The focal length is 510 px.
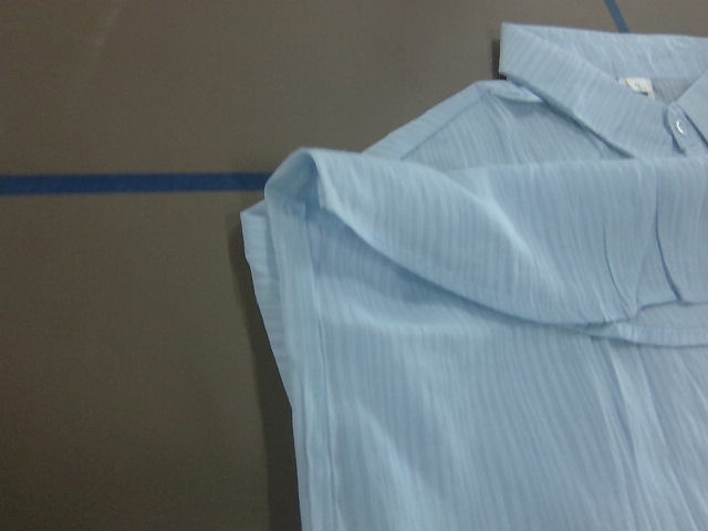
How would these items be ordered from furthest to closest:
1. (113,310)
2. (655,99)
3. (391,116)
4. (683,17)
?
(683,17)
(655,99)
(391,116)
(113,310)

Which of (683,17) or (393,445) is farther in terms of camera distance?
(683,17)

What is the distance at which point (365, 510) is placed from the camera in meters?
0.192

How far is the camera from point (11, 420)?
0.178 m

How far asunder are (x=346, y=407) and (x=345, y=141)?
0.424ft

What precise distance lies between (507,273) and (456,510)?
10.6 cm

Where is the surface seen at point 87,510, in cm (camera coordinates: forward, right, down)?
(17.3, -9.0, 8.2)

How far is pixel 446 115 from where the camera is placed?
27.7 cm

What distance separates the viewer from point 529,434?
220 mm

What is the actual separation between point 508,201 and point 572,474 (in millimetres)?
126

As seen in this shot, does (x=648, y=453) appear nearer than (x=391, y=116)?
Yes

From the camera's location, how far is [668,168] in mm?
282

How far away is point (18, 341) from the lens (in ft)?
0.616

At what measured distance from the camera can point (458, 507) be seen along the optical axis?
20.1 cm

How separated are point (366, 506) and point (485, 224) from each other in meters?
0.131

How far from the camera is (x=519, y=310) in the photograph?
240 millimetres

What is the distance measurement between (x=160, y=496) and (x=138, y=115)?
0.162 metres

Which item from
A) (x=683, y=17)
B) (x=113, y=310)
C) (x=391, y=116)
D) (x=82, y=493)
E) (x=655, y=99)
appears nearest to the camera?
(x=82, y=493)

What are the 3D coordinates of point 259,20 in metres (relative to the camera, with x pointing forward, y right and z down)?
(0.273, -0.051, -0.132)

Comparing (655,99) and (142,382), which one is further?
(655,99)

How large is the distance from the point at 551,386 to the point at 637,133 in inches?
6.93

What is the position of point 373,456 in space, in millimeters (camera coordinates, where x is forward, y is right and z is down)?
(200, 7, 73)

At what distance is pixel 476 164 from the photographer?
0.881 ft
